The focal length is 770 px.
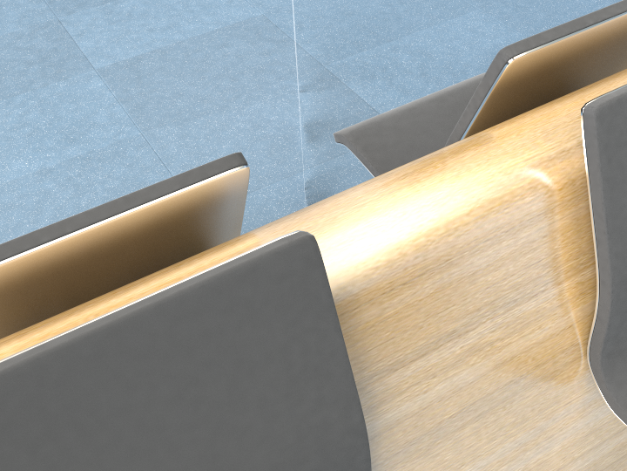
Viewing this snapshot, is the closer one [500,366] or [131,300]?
[131,300]

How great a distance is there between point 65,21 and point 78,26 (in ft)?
0.28

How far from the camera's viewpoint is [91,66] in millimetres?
2974

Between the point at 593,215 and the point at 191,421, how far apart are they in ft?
2.30

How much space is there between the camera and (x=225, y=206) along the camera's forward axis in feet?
3.84

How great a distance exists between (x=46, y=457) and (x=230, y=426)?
0.75 feet

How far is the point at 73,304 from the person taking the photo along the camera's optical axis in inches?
46.9

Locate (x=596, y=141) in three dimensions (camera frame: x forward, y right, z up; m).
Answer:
(1.16, 0.42, 0.14)

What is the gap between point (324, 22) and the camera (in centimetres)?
313

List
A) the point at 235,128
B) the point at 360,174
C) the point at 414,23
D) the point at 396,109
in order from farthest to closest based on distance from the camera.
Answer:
the point at 414,23 > the point at 235,128 > the point at 360,174 > the point at 396,109

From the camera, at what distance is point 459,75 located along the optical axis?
281 cm

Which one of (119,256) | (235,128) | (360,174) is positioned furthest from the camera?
(235,128)

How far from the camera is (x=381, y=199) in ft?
3.85

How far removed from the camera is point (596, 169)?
118 centimetres

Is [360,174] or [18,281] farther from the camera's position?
[360,174]

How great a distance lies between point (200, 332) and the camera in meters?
0.94

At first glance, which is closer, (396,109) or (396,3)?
(396,109)

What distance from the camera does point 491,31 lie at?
9.90 ft

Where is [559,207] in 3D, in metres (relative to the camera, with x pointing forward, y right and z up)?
(1.25, 0.39, 0.05)

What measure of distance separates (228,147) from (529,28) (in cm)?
132

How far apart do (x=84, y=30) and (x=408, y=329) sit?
2488 mm

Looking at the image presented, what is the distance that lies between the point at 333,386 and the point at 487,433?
0.42 m

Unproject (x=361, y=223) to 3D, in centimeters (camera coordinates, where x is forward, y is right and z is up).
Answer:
(114, 7, 2)
